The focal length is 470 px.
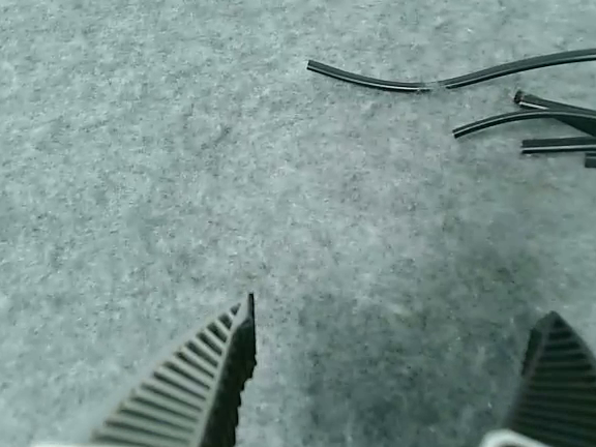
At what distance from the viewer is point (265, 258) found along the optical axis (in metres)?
0.182

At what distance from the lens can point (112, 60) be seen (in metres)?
0.231

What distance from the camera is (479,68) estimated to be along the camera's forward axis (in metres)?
0.209

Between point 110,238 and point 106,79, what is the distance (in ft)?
0.277

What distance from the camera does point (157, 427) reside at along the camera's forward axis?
0.082m

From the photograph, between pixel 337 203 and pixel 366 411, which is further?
pixel 337 203

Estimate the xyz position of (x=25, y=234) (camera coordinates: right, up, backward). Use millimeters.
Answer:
(-113, -5, -196)

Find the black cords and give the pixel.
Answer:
(570, 116)

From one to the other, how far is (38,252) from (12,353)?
0.040 meters

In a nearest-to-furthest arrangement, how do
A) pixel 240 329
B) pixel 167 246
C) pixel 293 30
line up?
pixel 240 329 → pixel 167 246 → pixel 293 30

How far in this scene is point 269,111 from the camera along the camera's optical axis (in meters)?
0.210

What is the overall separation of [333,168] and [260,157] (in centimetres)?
3.2

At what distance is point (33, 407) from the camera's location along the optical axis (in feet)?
0.547

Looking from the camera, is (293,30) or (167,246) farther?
(293,30)

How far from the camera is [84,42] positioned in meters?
0.238

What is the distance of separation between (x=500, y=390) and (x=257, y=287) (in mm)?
91

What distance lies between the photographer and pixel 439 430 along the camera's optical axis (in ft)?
0.498

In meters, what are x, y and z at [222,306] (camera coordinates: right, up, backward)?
(-0.028, -0.031, -0.176)
